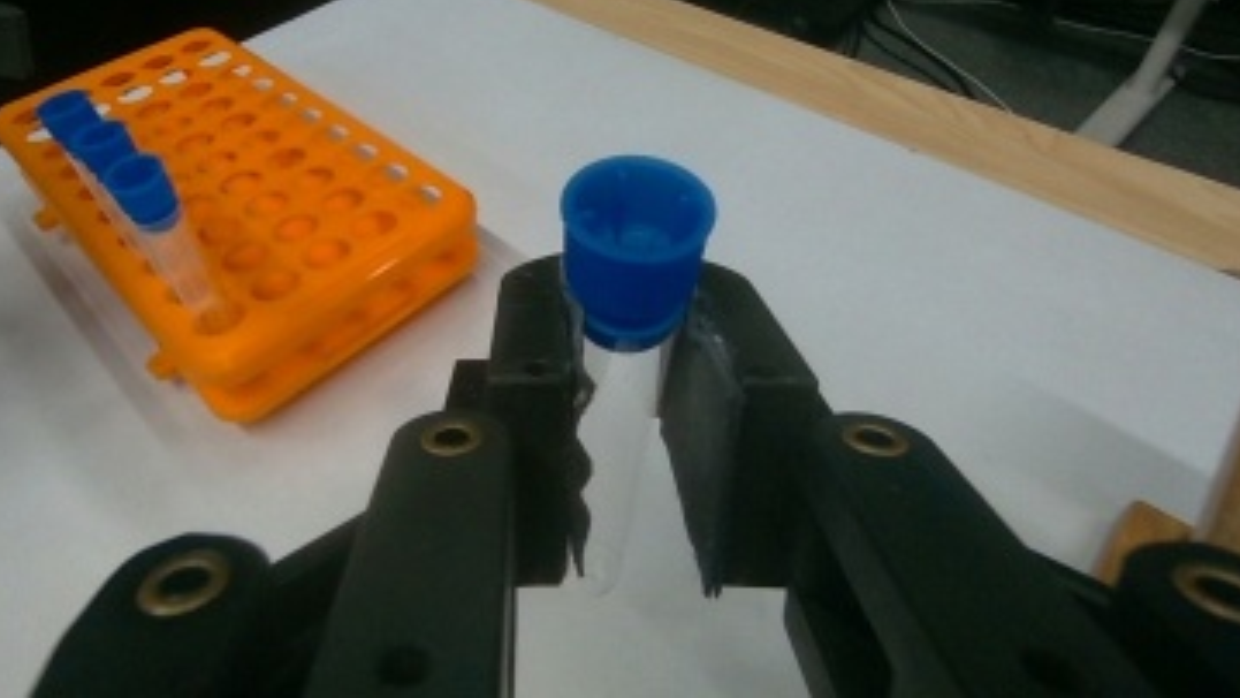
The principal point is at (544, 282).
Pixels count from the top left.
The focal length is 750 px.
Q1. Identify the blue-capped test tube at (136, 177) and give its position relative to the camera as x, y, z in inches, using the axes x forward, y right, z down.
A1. (8.4, -4.6, -1.2)

